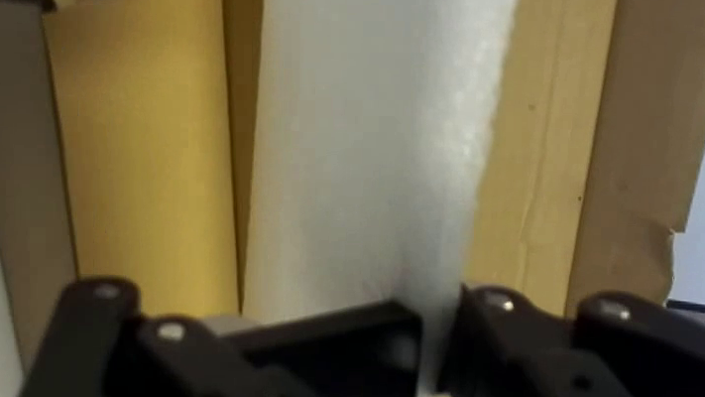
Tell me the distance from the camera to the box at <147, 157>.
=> 276 mm.
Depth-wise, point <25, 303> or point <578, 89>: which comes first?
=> Point <25, 303>.
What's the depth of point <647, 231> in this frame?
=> 329 mm.
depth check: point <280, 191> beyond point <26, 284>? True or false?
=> False.
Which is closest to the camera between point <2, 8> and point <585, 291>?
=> Point <2, 8>.
